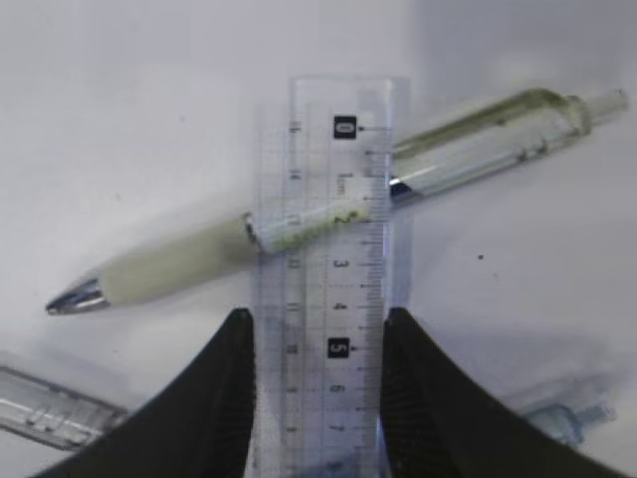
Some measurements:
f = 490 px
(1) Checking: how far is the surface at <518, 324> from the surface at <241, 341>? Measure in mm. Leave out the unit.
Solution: 79
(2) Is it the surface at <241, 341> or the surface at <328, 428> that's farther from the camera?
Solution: surface at <328, 428>
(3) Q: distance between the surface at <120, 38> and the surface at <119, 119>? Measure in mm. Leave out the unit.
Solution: 19
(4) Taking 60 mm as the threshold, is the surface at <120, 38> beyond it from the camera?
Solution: Yes
